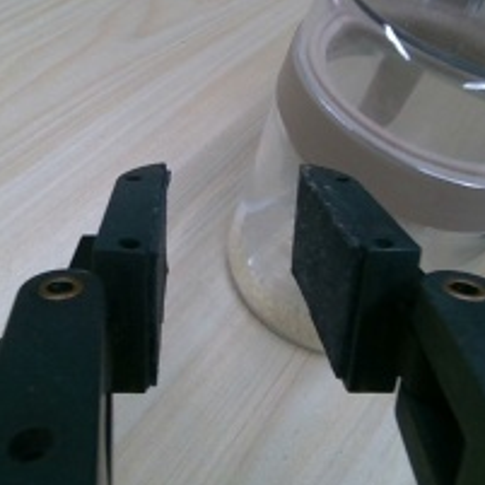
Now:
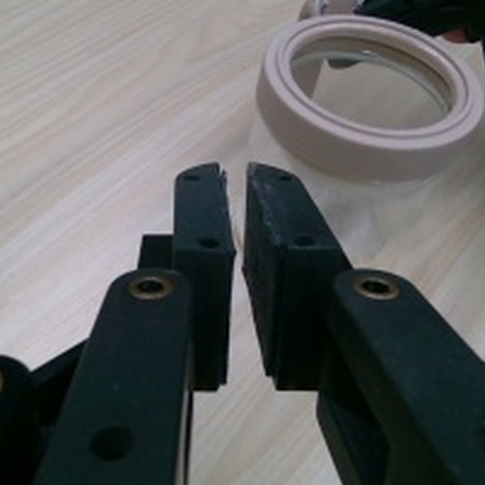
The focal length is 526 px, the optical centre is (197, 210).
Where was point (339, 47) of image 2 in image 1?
moved
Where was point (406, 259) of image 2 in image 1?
hidden
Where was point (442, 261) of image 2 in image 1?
hidden
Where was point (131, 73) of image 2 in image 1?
[65, 49]
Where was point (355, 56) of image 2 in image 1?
moved
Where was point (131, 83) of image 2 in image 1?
[65, 60]
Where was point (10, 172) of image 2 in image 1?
out of view
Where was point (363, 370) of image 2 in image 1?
on the gripper
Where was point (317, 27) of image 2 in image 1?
moved
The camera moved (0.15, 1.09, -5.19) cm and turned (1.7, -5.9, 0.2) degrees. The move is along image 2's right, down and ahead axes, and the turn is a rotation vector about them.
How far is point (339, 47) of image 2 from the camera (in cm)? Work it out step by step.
Match in image 1: it moved, so can't triangulate
Estimated depth ≈ 21.6 cm
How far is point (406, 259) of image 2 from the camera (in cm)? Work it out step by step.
Match in image 1: hidden, so can't triangulate
Estimated depth ≈ 25.4 cm
